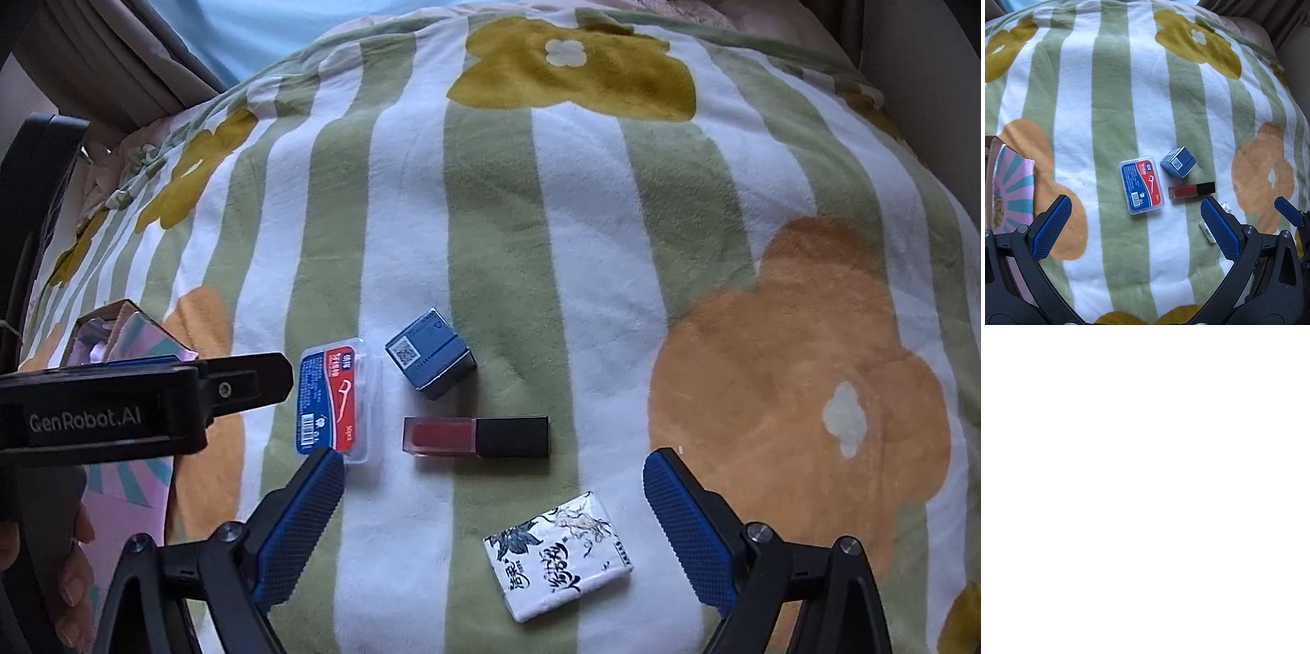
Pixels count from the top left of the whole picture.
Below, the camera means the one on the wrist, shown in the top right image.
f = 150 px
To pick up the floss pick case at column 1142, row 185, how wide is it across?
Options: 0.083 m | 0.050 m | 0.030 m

0.050 m

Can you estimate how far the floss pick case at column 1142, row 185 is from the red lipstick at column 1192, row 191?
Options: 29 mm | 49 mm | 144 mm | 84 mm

84 mm

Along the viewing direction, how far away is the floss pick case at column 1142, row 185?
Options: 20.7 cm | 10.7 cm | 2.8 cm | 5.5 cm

20.7 cm

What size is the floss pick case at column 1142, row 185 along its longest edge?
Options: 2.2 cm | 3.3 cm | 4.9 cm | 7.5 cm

7.5 cm

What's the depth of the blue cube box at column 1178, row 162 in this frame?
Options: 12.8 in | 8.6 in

8.6 in

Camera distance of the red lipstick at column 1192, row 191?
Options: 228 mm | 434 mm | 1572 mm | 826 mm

228 mm

